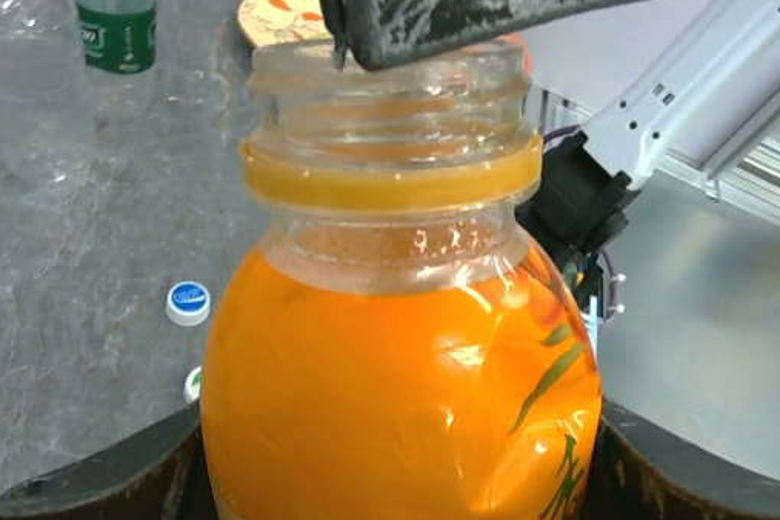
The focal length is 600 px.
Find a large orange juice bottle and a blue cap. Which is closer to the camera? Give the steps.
Large orange juice bottle: at (390, 382), depth: about 7.5 cm
Blue cap: at (190, 302), depth: about 43.8 cm
Depths: 7.5 < 43.8
Answer: large orange juice bottle
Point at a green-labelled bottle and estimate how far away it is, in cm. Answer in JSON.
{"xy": [116, 14], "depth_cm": 43.6}
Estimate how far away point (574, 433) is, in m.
0.087
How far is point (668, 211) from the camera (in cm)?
73.9
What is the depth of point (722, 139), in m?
0.779
